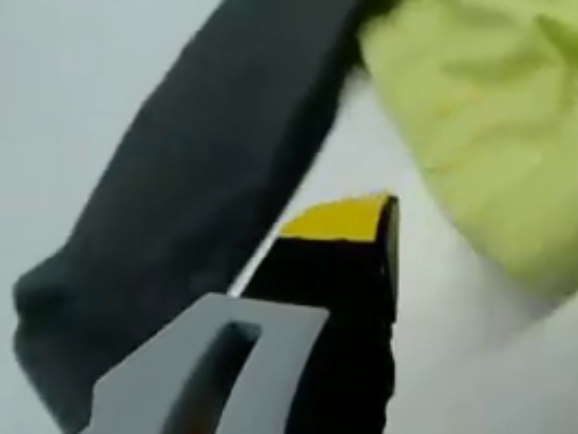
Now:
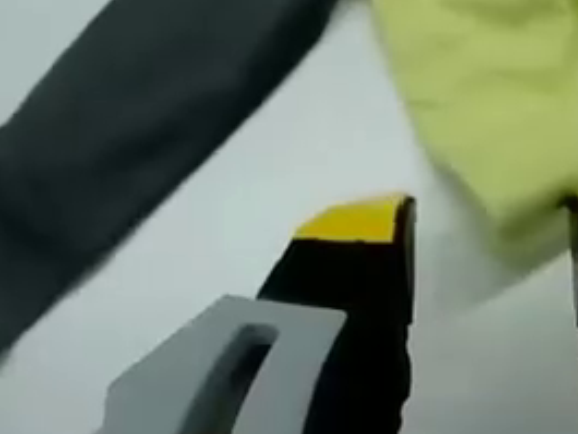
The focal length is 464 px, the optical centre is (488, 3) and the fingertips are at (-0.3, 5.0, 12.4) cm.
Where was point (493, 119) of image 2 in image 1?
[500, 175]
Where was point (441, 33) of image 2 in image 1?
[442, 101]
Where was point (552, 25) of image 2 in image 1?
[543, 74]
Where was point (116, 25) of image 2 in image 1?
[149, 134]
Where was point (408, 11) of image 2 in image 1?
[409, 83]
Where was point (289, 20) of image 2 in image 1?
[303, 110]
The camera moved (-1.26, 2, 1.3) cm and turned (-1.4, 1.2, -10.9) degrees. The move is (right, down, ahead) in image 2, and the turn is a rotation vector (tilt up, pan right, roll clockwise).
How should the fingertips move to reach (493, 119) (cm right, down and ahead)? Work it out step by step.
Match in image 1: (500, 175)
Lens distortion: too large to triangulate
Depth ≈ 15.7 cm
Right of the camera = (x - centre x) × depth / focal length = (493 - 488) × 15.7 / 464 = 0.2 cm
Down from the camera = (y - centre y) × depth / focal length = (119 - 3) × 15.7 / 464 = 3.9 cm
From the fingertips = (right, down, depth) - fingertips = (0.2, 3.9, 15.7) - (-0.3, 5.0, 12.4) = (0.5, -1.1, 3.3) cm
Between the fingers? no
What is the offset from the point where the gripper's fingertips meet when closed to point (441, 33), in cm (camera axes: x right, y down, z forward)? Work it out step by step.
Match in image 1: (442, 101)
Lens distortion: small
Corrected for the turn = (442, 101) rotated by (1.4, -1.2, 10.9) degrees = (416, 78)
Parallax in y = 78 - 33 = 45 px
Pixels from centre = 78 - 3 = 75 px
Depth = (focal length × move down - pixels from centre × move ahead) / parallax = (464 × 2 - 75 × 1.3) / 45 = (928 - 97.5) / 45 = 830.5 / 45 = 18.5 cm
Right of the camera = (x - centre x) × depth / focal length = (441 - 488) × 18.5 / 464 = -1.9 cm
Down from the camera = (y - centre y) × depth / focal length = (33 - 3) × 18.5 / 464 = 1.2 cm
From the fingertips = (right, down, depth) - fingertips = (-1.9, 1.2, 18.5) - (-0.3, 5.0, 12.4) = (-1.6, -3.8, 6.1) cm
Between the fingers? no
